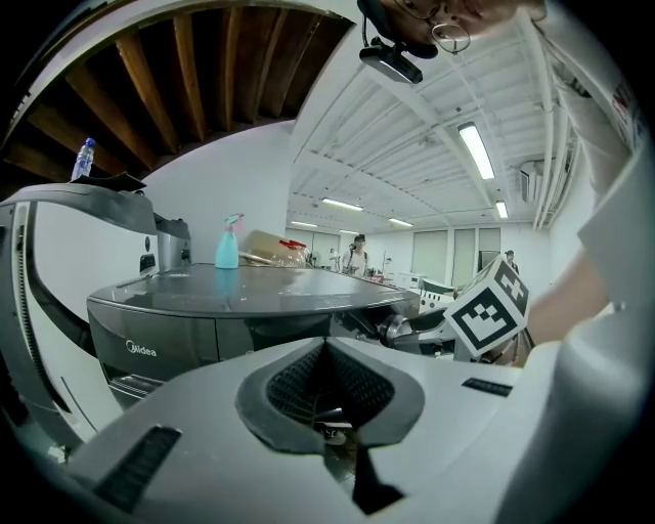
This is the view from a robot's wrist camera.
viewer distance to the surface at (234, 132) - 114.9 centimeters
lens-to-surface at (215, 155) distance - 113.5 centimeters
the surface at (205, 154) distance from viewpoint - 107.6 centimeters
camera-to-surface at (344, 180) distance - 319.7 centimeters
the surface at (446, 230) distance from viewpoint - 425.2 centimeters
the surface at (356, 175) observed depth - 281.7 centimeters
